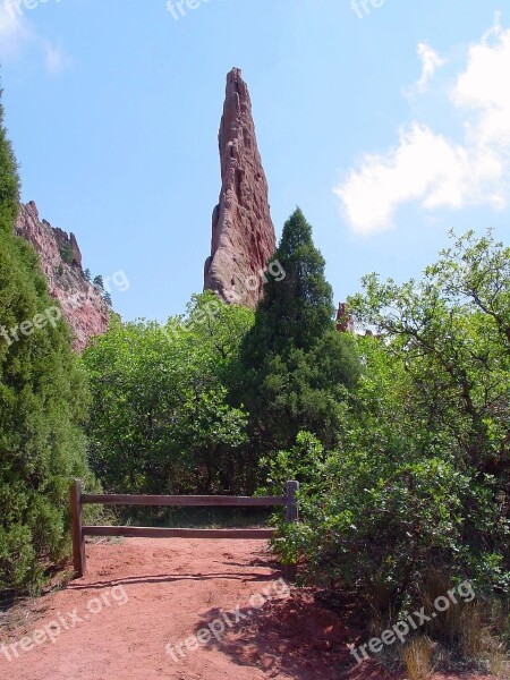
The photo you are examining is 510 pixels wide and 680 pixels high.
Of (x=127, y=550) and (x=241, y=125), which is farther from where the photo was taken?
(x=241, y=125)

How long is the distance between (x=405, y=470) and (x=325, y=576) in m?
1.27

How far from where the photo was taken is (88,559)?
7820 millimetres

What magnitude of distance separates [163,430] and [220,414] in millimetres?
1323

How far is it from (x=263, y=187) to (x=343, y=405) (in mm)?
39480

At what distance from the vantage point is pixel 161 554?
802 cm

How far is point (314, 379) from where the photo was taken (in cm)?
1298

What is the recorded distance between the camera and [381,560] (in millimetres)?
5863

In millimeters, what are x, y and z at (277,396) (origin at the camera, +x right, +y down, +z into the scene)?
(460, 1168, 12664)

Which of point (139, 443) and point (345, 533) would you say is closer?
point (345, 533)

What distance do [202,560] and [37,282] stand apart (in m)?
4.23

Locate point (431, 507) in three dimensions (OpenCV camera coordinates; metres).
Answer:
(1.61, 1.53, 5.57)

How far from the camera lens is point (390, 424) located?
682 centimetres

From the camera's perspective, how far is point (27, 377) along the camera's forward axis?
6926 mm

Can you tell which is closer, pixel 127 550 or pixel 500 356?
pixel 500 356

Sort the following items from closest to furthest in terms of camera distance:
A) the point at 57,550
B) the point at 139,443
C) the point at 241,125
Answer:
the point at 57,550, the point at 139,443, the point at 241,125

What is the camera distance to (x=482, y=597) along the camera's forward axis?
5.84m

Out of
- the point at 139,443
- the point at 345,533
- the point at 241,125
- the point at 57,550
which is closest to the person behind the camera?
the point at 345,533

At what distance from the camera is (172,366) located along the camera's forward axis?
13.0 m

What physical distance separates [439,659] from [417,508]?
1.33 m

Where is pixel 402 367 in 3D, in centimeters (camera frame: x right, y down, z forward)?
(181, 34, 746)

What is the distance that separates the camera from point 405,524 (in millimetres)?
5707

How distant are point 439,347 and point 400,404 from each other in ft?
2.69
